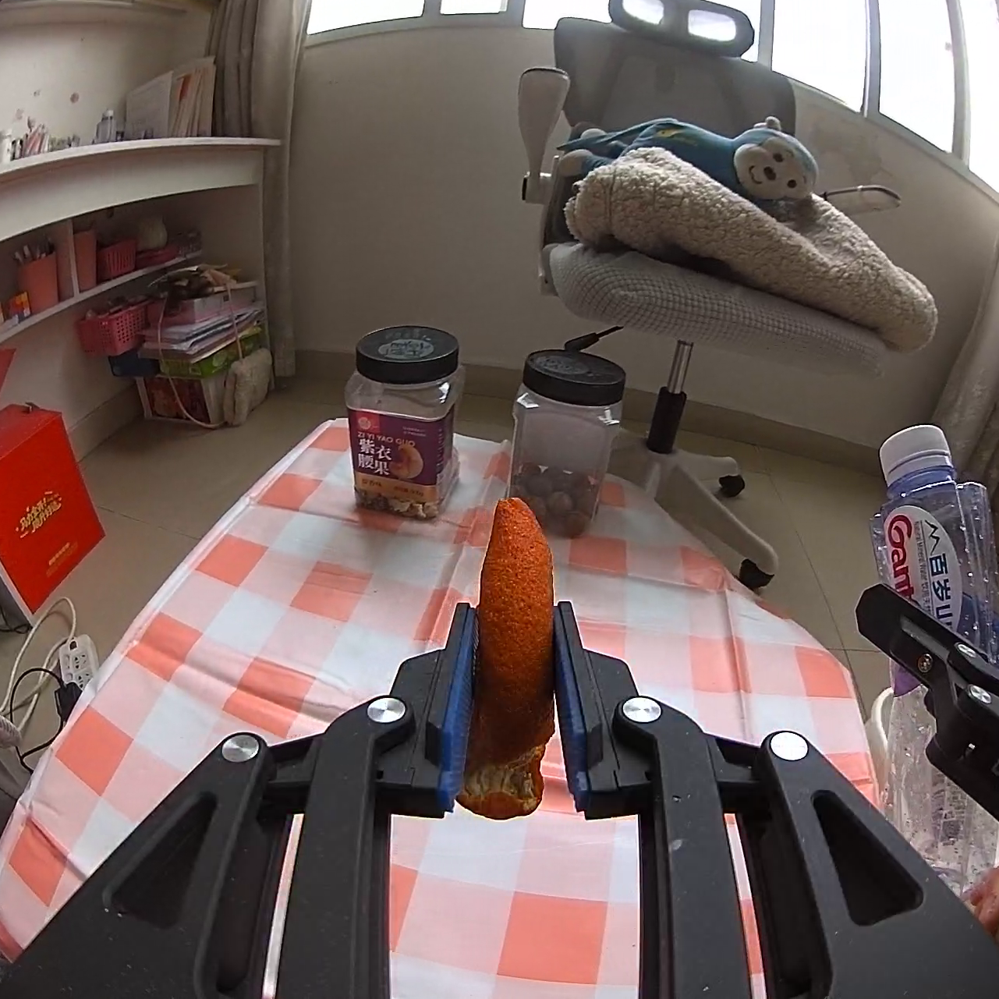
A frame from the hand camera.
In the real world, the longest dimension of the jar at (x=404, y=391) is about 0.183m.
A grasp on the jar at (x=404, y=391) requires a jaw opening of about 0.096m.
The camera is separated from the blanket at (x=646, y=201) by 0.415m.
